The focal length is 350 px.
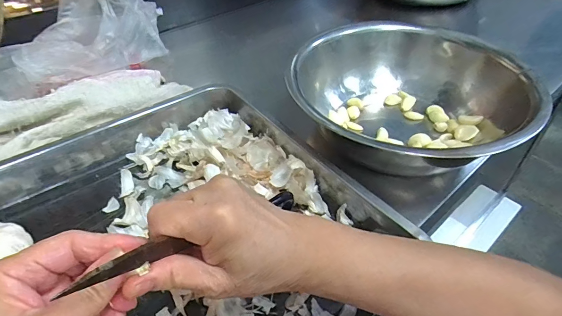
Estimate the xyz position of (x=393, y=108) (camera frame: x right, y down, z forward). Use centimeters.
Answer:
(17.7, -7.8, 55.0)

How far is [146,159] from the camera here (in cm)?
44.8

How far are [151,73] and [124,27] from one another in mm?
81

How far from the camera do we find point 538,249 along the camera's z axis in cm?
123.0

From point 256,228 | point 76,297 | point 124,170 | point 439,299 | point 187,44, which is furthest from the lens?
point 187,44

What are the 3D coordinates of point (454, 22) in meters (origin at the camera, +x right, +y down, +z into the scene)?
(0.427, -0.333, 0.864)

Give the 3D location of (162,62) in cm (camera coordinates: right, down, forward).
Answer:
(-40.1, -32.1, 118.2)

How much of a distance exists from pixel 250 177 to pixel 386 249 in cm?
20.1

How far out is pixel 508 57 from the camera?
461 millimetres

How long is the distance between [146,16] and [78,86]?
175 mm

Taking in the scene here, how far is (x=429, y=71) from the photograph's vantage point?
52.2cm

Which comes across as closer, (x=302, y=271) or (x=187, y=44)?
(x=302, y=271)

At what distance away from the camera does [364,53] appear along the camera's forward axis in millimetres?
541

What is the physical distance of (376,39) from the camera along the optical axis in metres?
0.532

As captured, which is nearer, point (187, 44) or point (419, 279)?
point (419, 279)

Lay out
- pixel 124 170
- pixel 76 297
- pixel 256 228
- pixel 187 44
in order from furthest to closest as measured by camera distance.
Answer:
pixel 187 44 > pixel 124 170 > pixel 256 228 > pixel 76 297

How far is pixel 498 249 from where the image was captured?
48.36 inches

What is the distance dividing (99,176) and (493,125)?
521 millimetres

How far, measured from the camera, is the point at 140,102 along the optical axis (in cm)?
52.0

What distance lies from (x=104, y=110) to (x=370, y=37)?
40.1 centimetres

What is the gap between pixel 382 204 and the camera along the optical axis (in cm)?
35.5

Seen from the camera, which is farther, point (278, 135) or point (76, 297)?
point (278, 135)

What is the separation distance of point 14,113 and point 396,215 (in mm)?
481
